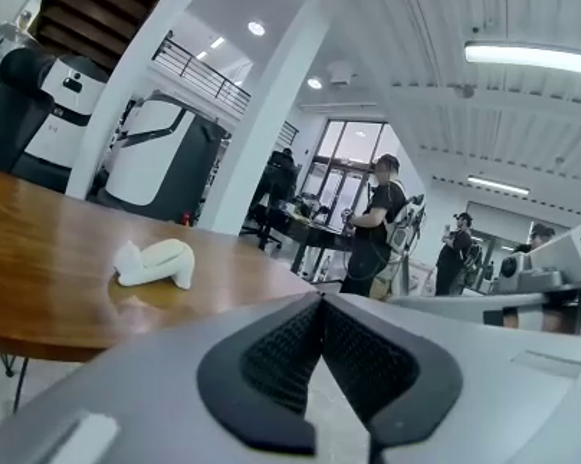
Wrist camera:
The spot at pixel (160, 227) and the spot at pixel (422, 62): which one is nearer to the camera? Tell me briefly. It's the spot at pixel (160, 227).
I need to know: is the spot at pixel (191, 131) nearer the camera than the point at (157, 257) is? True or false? false
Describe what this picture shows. A black two-fingered gripper is in front of a wooden table with a crumpled white item on it, in a bright, high-ceilinged room with large black-and-white machines and several people in dark clothes.
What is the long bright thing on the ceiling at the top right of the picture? A ceiling light
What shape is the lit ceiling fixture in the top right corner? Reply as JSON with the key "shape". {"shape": "long rectangle"}
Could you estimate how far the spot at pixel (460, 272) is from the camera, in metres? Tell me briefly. That's 2.93 metres.
